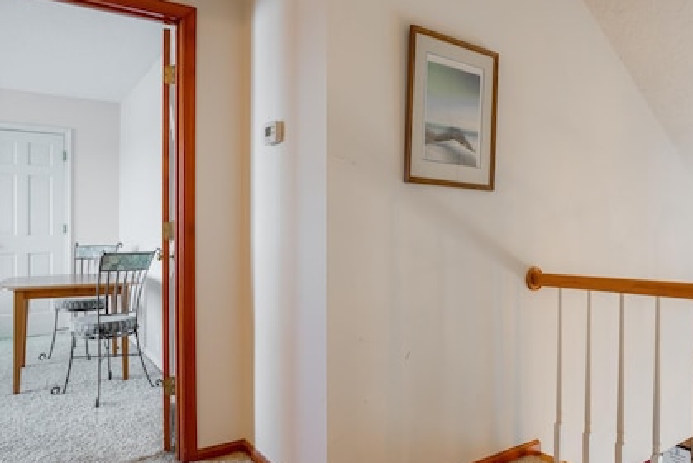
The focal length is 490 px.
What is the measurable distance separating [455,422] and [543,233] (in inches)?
39.5

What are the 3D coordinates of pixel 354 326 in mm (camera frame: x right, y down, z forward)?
(35, 346, 1766)

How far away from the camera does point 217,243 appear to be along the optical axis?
2.33 meters

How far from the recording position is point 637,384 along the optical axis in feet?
9.26

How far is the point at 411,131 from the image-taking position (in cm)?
188

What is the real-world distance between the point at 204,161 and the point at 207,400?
1.10 m

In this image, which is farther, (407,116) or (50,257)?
(50,257)

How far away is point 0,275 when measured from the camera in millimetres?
5100

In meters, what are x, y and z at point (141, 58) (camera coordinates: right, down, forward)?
(-1.58, -1.34, 4.06)

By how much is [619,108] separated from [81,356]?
4107 mm

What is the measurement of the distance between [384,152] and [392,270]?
441 mm

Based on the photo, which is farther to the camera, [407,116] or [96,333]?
[96,333]

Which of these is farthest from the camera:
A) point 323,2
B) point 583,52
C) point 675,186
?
point 675,186

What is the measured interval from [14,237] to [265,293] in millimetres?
4192

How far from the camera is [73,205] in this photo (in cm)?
531

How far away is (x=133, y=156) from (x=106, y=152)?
30.0 inches

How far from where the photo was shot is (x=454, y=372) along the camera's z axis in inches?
79.3

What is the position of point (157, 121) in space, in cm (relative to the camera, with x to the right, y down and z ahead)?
(-151, -88, 418)

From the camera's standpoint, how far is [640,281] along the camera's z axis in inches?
73.9

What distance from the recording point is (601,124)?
2.61 m

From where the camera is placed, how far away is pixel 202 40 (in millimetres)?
2313

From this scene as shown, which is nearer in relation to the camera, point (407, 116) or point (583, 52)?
point (407, 116)

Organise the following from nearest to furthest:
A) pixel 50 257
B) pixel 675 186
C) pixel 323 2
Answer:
pixel 323 2 < pixel 675 186 < pixel 50 257
